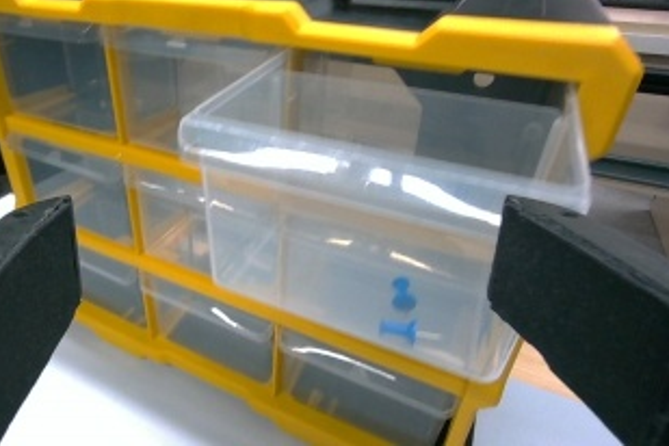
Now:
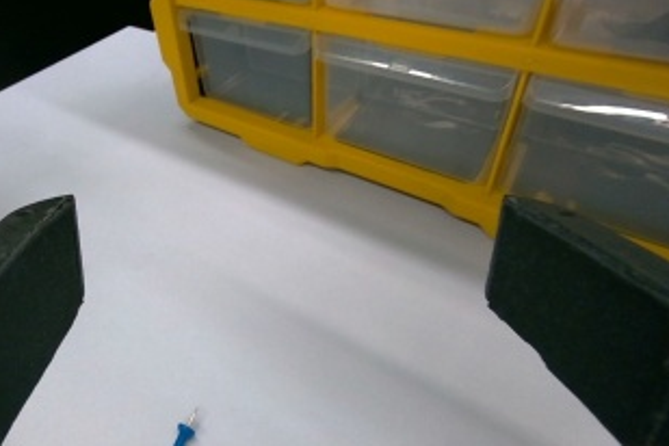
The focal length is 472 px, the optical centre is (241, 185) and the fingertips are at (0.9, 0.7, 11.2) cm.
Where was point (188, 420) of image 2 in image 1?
out of view
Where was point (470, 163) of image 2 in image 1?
[262, 368]
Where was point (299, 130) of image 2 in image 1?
[139, 329]
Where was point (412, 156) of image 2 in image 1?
[223, 360]
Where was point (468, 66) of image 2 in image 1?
[243, 314]
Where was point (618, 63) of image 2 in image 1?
[325, 331]
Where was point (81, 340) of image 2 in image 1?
out of view
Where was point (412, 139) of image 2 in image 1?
[220, 346]
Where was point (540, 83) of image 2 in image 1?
[286, 333]
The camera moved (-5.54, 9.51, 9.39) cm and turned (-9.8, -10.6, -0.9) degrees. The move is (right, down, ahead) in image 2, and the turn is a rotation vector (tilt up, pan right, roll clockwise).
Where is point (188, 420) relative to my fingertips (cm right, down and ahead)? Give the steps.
Match in image 1: out of view, so can't triangulate
Estimated depth ≈ 22.3 cm
Right of the camera = (x - centre x) · depth / focal length = (188 - 241) · 22.3 / 472 = -2.5 cm
Down from the camera = (y - centre y) · depth / focal length = (420 - 185) · 22.3 / 472 = 11.1 cm
From the fingertips = (right, down, depth) - fingertips = (-2.5, 11.1, 22.3) - (0.9, 0.7, 11.2) = (-3.4, 10.4, 11.1) cm
Is that point where the fingertips would close? no
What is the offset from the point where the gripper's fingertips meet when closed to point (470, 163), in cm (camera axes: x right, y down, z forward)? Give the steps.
Match in image 1: (262, 368)
Lens distortion: small
Without the rotation = (262, 368) rotated by (9.8, 10.6, 0.9) degrees = (346, 284)
Disparity in x = 346 - 470 = -124 px
Pixels from centre = 346 - 241 = 105 px
Depth = (focal length · move right - pixels from centre · move ahead) / disparity = (472 · (-5.54) - 105 · 9.39) / (-124) = (-2614.88 - 985.95) / (-124) = -3600.83 / (-124) = 29.0 cm
Right of the camera = (x - centre x) · depth / focal length = (470 - 241) · 29.0 / 472 = 14.1 cm
Down from the camera = (y - centre y) · depth / focal length = (163 - 185) · 29.0 / 472 = -1.4 cm
From the fingertips = (right, down, depth) - fingertips = (14.1, -1.4, 29.0) - (0.9, 0.7, 11.2) = (13.2, -2.1, 17.8) cm
Is that point where the fingertips would close? no
